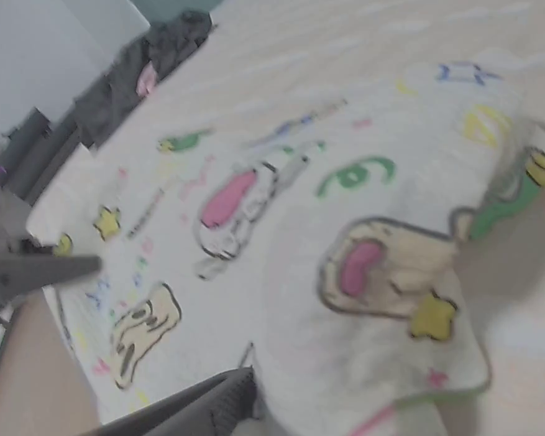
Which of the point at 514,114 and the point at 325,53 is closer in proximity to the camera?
the point at 514,114

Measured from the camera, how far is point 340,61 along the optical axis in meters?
0.264

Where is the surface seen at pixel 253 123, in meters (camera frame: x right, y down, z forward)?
(-0.020, -0.083, 0.291)

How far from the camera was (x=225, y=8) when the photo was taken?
1227 mm

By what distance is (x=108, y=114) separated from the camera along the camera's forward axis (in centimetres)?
81.1

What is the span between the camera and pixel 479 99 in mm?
86

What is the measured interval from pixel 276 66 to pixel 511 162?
1.029 ft

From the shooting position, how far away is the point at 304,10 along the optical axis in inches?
18.07

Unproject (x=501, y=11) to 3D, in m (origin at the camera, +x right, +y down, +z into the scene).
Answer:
(0.156, -0.160, 0.171)

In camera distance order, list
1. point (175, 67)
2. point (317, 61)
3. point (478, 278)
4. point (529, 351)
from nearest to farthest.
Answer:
point (529, 351), point (478, 278), point (317, 61), point (175, 67)

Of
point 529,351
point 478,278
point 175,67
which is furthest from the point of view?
point 175,67

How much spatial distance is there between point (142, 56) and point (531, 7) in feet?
2.986

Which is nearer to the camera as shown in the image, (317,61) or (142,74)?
(317,61)

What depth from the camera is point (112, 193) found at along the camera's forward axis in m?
0.238

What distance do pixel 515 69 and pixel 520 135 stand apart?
0.295ft

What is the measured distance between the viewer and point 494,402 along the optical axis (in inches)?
2.88

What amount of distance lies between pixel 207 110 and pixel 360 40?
209 mm

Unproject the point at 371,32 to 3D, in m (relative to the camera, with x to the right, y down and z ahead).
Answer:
(0.082, -0.175, 0.267)

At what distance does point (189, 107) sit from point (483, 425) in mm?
487

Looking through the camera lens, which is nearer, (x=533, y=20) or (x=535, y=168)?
(x=535, y=168)

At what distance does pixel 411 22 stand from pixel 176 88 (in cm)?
50.3

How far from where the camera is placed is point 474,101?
8.6cm

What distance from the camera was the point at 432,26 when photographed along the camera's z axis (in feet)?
0.693
